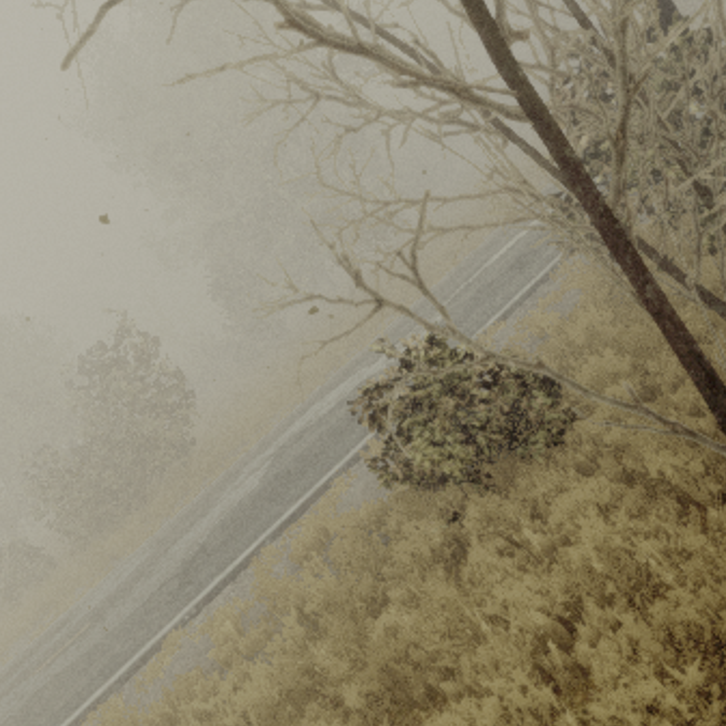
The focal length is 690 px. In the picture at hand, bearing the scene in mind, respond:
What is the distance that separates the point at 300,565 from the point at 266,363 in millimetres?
26714

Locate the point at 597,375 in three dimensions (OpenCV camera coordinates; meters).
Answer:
(2.64, 0.15, 8.38)

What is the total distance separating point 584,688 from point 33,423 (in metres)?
30.7

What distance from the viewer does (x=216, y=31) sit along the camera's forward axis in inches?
1166

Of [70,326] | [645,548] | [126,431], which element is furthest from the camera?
[70,326]

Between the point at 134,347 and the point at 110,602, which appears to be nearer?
the point at 110,602

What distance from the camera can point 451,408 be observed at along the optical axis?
24.1 ft

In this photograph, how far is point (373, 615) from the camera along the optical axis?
793cm

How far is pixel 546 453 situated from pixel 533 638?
2729mm

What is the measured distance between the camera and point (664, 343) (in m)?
8.26

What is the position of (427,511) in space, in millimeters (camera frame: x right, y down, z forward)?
(716, 1773, 8369)

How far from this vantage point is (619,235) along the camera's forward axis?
199 inches

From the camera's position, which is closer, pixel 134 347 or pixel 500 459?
pixel 500 459

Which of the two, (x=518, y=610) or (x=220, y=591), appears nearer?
(x=518, y=610)

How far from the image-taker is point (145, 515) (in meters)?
20.9

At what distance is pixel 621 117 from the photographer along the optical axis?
466 cm

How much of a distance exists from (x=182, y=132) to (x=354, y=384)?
19846 mm

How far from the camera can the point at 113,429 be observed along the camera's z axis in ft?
74.0

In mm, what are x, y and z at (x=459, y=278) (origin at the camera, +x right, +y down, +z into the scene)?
(2538, -2310, 19553)

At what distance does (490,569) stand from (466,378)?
1874mm

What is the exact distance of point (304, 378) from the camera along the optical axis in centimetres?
2269

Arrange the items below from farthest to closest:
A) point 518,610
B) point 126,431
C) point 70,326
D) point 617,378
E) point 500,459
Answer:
point 70,326 > point 126,431 > point 617,378 > point 500,459 > point 518,610

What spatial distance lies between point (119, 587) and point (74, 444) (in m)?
19.4
